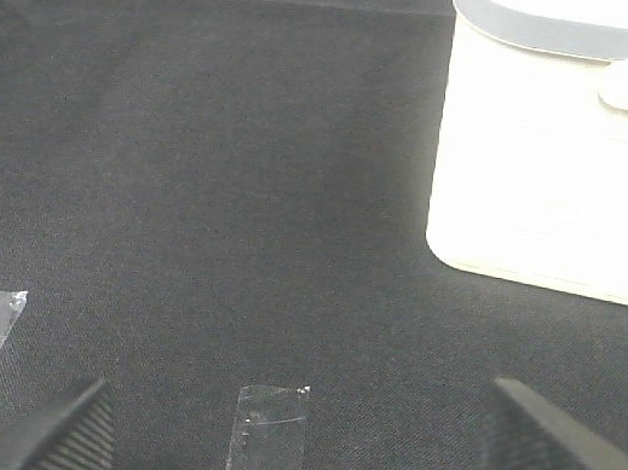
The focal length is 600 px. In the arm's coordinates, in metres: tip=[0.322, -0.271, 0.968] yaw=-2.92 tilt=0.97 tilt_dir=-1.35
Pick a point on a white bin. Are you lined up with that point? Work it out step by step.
White bin: pixel (562, 177)
Going straight down, the gripper lands: below the picture
Gap right in the picture ~ 0.163 m
Gap up in the picture ~ 0.205 m
Picture right, in the arm's axes = (cos(yaw), sin(yaw)) = (cos(-2.92), sin(-2.92)) = (-0.976, -0.220)
Picture up, in the arm's axes = (-sin(yaw), cos(yaw)) = (0.220, -0.976)
Move = gap right * picture right + gap up * picture up = 0.163 * (-0.976, -0.220) + 0.205 * (0.220, -0.976) = (-0.114, -0.236) m
Goal = tip + move = (0.322, -0.271) + (-0.114, -0.236) = (0.208, -0.507) m
Distance to move = sqrt((-0.114)**2 + (-0.236)**2) = 0.262 m
Lined up (within 0.02 m)? 0.262 >= 0.02, so no
